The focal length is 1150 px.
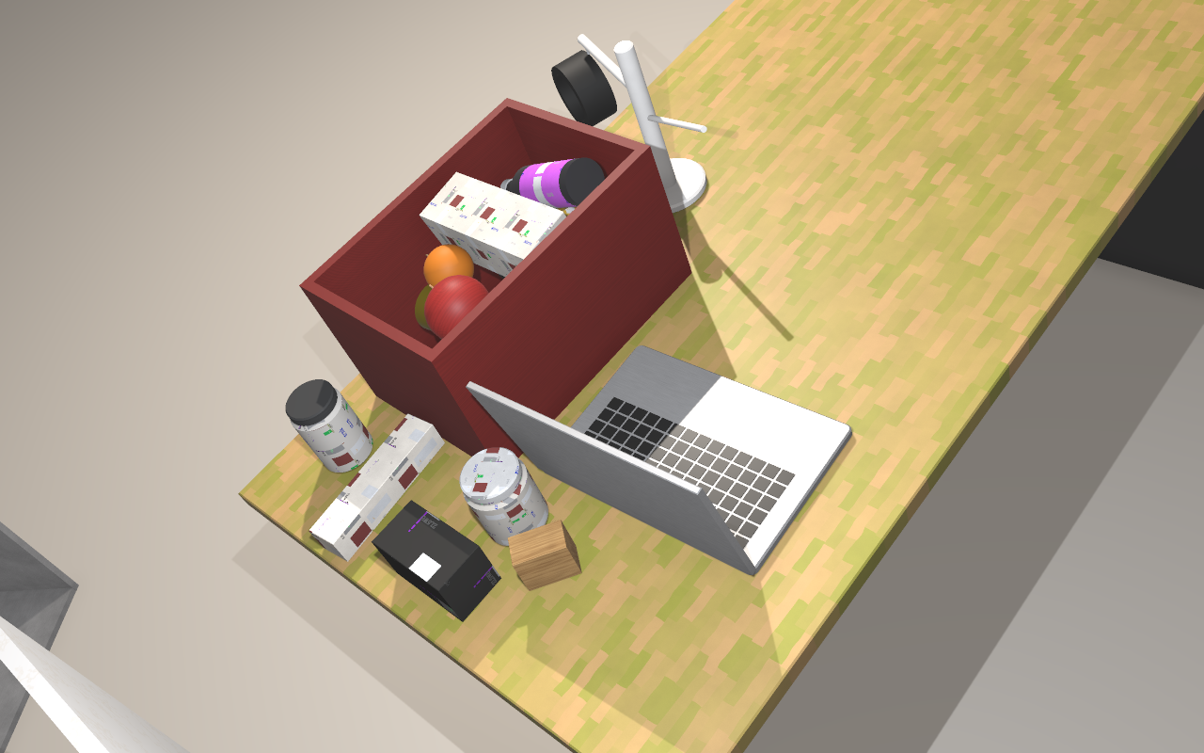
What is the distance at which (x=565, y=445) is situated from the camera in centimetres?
120.8

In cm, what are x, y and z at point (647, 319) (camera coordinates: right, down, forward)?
(6.0, -7.5, 151.2)

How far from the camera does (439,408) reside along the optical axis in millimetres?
1380

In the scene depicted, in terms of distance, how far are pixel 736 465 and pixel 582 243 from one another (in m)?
0.317

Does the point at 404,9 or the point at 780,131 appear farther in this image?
the point at 404,9

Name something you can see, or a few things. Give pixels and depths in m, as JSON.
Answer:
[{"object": "box", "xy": [377, 487], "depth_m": 1.407}, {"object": "bottle", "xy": [557, 182], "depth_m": 1.418}]

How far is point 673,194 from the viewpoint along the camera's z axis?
1636 millimetres

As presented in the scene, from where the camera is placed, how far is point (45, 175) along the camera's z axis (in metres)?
3.877

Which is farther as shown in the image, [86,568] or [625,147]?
[86,568]

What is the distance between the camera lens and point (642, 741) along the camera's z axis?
1144 millimetres

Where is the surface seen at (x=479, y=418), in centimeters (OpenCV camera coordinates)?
(-14.3, 4.9, 134.6)

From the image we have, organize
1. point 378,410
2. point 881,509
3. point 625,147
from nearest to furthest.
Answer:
1. point 881,509
2. point 625,147
3. point 378,410

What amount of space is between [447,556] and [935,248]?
28.04 inches

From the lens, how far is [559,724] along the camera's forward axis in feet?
3.877

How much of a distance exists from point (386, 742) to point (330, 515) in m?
0.888

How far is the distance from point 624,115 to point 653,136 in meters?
0.250

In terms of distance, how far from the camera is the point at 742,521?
1257 mm

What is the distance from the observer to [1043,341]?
89.34 inches
